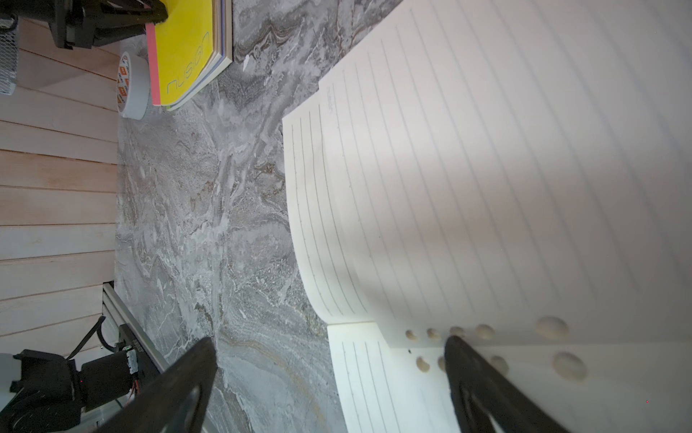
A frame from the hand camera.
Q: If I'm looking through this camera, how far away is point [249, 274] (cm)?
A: Approximately 21.1 cm.
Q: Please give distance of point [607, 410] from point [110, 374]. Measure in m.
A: Approximately 0.513 m.
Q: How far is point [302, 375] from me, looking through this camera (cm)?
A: Approximately 17.0 cm.
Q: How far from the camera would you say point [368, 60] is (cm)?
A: Approximately 13.0 cm.
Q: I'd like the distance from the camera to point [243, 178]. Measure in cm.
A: Approximately 21.8 cm.
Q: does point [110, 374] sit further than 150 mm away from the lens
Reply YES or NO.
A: YES.
